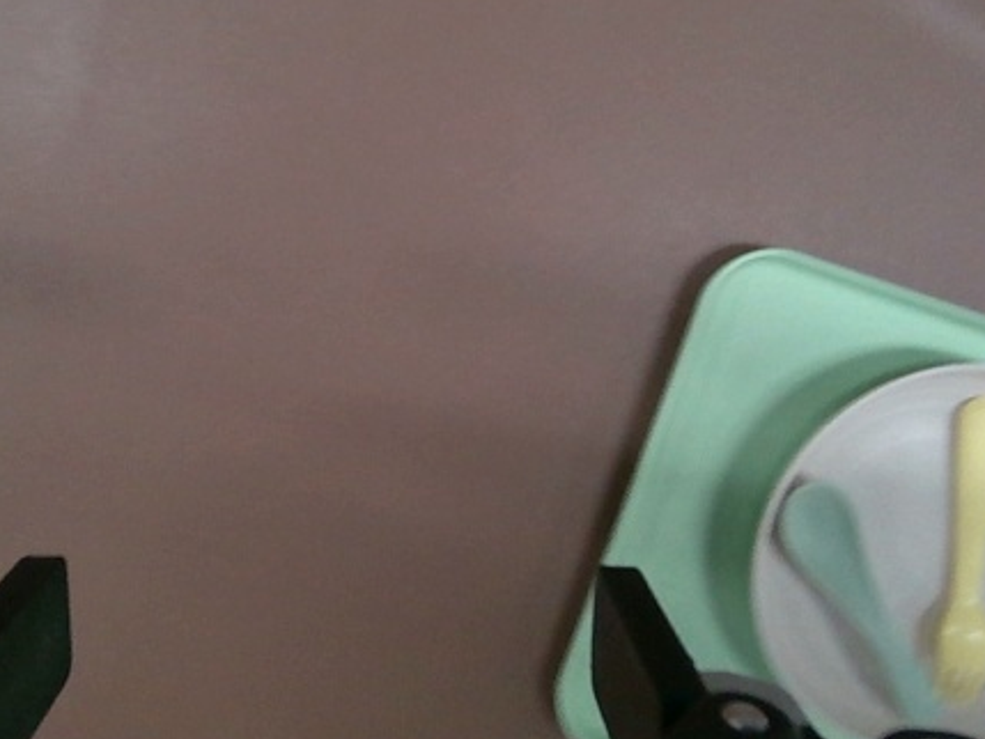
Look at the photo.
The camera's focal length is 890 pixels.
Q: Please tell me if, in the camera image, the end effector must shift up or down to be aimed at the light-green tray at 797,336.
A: up
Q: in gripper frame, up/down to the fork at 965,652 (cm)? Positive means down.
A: 14.0
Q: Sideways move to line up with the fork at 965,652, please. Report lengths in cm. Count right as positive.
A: 28.7
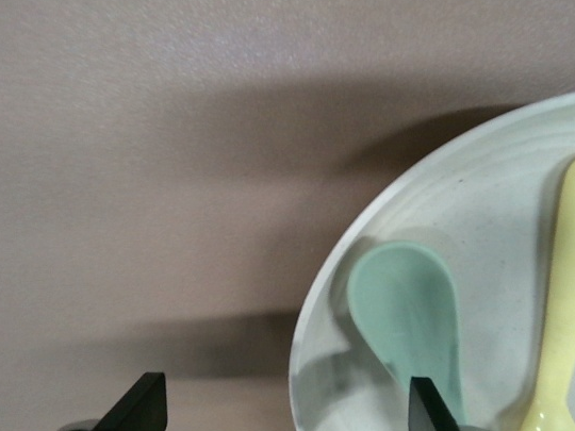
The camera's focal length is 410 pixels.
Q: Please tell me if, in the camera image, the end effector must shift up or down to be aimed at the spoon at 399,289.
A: up
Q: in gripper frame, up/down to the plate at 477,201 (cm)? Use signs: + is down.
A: -7.9
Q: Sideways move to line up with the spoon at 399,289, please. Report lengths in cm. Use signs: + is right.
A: 4.1
